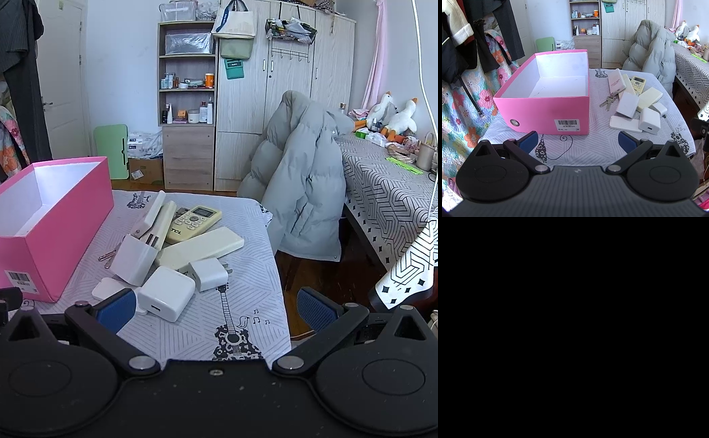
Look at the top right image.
Prompt: what is distance of the empty pink cardboard box at (x=549, y=112) to the camera
Report lengths in mm. Tell me briefly.
Response: About 226 millimeters.

Prompt: how far away is the table at (x=592, y=150) from the camera in this shot
Report lengths in mm. Tell me briefly.
Response: I'd say 238 millimeters.

Prompt: Tell which is farther away: the barcode label at (x=567, y=124) or the spot at pixel (x=567, y=26). Tell me briefly.
Response: The farther one is the spot at pixel (x=567, y=26).

Prompt: Estimate depth: the spot at pixel (x=650, y=124). Report lengths in mm. Tell me briefly.
Response: It's roughly 241 millimeters from the lens.

Prompt: i need the depth for the spot at pixel (x=525, y=6)
Report lengths in mm. Tell me briefly.
Response: Estimated at 1609 millimeters.

